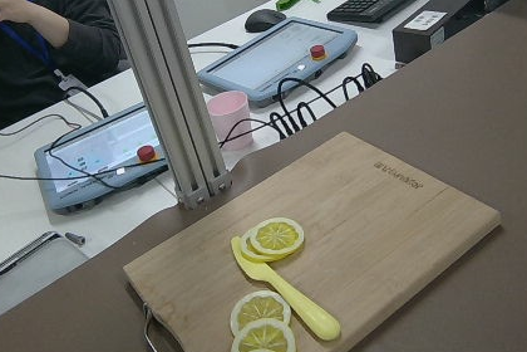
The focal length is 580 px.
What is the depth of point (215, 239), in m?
0.646
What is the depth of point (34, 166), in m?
1.101
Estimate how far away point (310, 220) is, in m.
0.640
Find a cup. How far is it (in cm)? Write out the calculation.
Pixel: (228, 106)
Endpoints: (226, 92), (234, 148)
Span in pixels = sqrt((234 - 226)^2 + (148 - 92)^2) = 57 px
Physical span ≈ 9.7 cm
Depth = focal length * physical span / span in pixels = 580 * 9.7 / 57 = 98.7 cm
